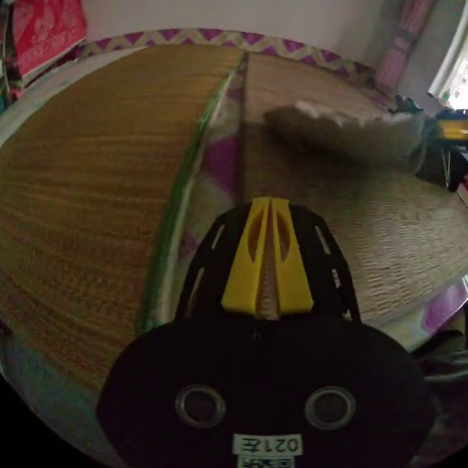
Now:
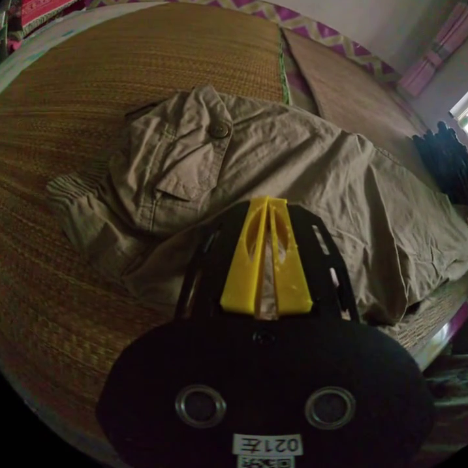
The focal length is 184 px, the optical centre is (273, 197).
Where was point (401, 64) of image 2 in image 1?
[372, 60]
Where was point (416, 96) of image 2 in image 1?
[394, 88]
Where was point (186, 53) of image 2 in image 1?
[145, 92]
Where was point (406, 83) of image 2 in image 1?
[381, 77]
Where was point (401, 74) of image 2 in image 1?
[374, 69]
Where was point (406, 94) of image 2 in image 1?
[384, 88]
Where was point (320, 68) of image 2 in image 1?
[274, 79]
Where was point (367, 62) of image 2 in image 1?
[339, 66]
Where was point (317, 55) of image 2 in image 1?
[277, 69]
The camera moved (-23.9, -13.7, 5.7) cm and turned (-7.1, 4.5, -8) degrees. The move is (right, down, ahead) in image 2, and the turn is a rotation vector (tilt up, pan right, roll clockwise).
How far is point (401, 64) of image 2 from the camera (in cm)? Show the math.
In image 1: (372, 60)
Lens distortion: too large to triangulate
Estimated depth ~ 189.1 cm
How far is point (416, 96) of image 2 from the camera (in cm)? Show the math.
In image 1: (394, 88)
Lens distortion: too large to triangulate
Estimated depth ~ 189.4 cm
